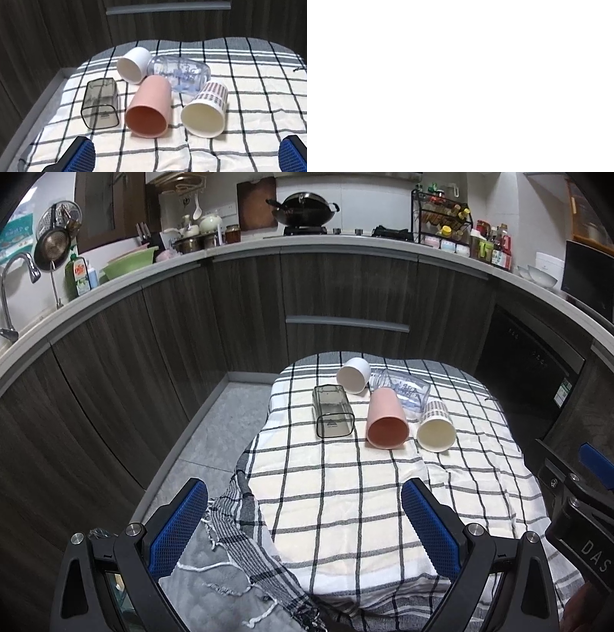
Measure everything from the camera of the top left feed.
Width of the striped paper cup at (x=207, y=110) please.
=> I'd say 70 millimeters.
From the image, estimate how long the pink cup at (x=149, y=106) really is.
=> It's 119 millimeters long.
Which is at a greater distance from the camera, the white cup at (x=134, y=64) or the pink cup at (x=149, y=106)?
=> The white cup is further.
